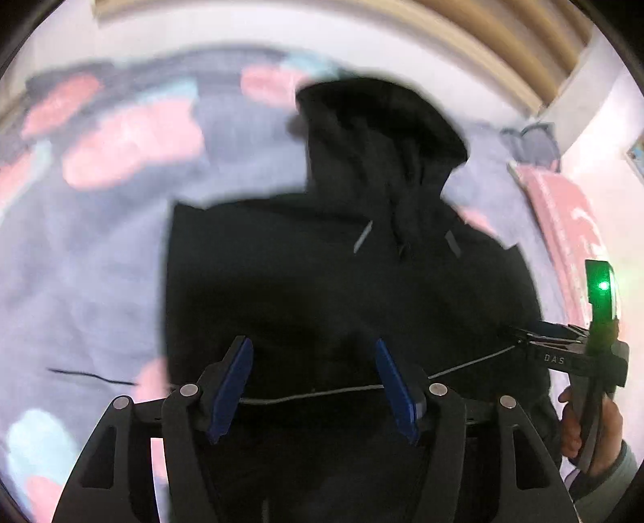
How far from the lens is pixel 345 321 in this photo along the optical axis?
0.213 metres

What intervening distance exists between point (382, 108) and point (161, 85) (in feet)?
1.440

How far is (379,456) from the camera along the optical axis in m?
0.153

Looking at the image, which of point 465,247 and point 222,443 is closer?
point 222,443

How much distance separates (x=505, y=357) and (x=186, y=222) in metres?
0.396

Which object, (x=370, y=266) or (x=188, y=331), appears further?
(x=370, y=266)

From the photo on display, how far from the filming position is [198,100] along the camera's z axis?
13.09 inches

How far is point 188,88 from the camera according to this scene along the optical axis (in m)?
0.344

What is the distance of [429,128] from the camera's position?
328 millimetres

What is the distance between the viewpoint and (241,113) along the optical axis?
13.40 inches

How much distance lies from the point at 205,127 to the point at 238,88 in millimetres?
150

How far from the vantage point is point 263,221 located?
237 millimetres

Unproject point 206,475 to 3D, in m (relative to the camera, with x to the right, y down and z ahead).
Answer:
(-0.028, 0.052, 0.039)

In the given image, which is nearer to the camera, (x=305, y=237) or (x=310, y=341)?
(x=310, y=341)

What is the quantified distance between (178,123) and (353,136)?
272 millimetres

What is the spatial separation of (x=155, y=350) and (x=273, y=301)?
11.2 centimetres

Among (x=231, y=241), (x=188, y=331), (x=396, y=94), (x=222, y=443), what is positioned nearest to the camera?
(x=222, y=443)

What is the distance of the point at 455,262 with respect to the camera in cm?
29.0

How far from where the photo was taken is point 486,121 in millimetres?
600

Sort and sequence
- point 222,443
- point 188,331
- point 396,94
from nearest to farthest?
point 222,443 < point 188,331 < point 396,94

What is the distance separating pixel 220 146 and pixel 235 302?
0.230 m

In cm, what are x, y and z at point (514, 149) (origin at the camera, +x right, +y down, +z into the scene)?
(62.7, -37.4, 57.1)

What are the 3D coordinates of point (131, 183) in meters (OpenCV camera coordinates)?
(-0.229, -0.098, 0.226)
